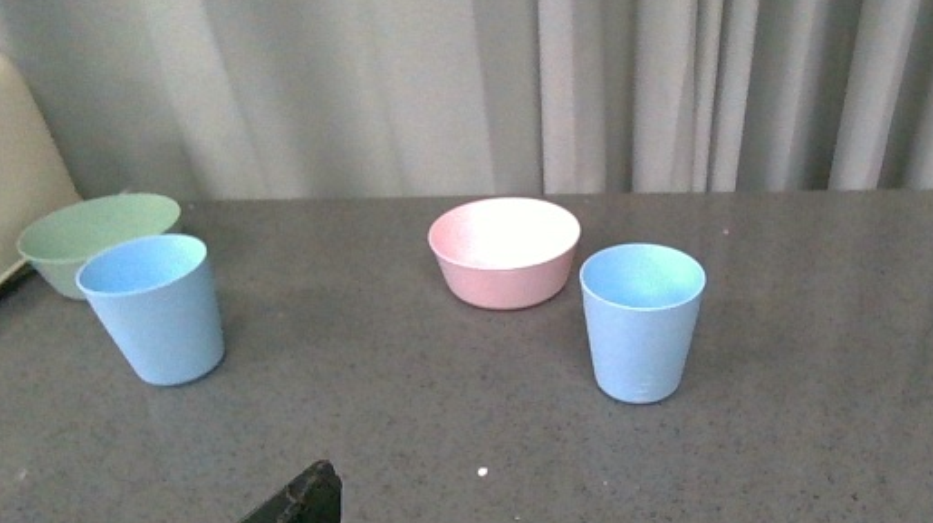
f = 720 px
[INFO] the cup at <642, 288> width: 0.065 metres.
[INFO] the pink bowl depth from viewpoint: 0.630 metres.
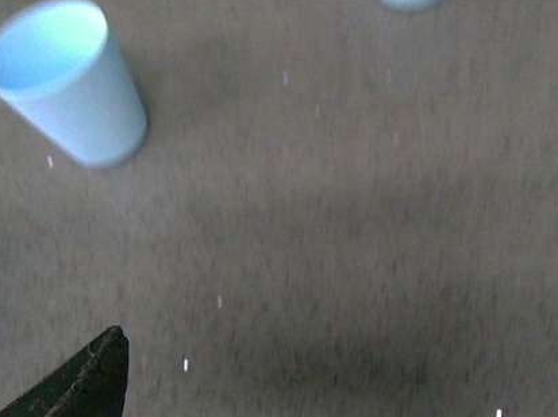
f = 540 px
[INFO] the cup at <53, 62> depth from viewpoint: 0.350 metres.
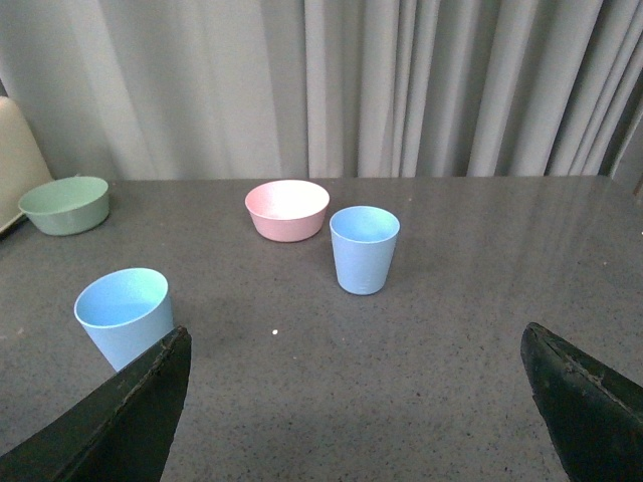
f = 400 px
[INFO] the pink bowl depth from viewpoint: 0.631 metres.
